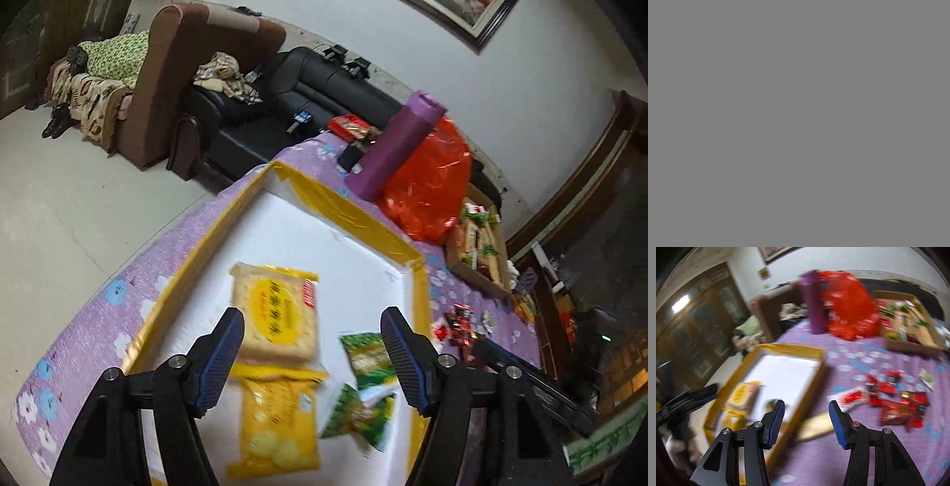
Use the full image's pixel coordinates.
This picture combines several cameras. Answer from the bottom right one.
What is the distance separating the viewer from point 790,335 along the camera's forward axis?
1.328 feet

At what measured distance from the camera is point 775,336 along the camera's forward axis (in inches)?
52.40

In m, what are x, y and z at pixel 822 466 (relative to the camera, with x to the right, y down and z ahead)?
(0.026, 0.145, 0.131)

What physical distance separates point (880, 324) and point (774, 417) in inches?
13.23

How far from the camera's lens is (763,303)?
1011 millimetres

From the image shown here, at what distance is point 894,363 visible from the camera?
0.204 meters

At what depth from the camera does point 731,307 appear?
2139 mm

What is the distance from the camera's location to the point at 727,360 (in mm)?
2399

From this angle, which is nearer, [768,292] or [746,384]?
[746,384]

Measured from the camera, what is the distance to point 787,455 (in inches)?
6.09

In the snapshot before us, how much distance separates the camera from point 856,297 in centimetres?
23.4

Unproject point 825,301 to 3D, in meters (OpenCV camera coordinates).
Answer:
(0.064, -0.231, 0.306)

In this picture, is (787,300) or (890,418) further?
(787,300)

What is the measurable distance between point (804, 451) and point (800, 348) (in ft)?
0.716

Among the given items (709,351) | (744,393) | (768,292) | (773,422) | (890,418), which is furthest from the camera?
(709,351)

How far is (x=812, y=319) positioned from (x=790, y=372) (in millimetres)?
187

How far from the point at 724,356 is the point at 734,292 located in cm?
179.8
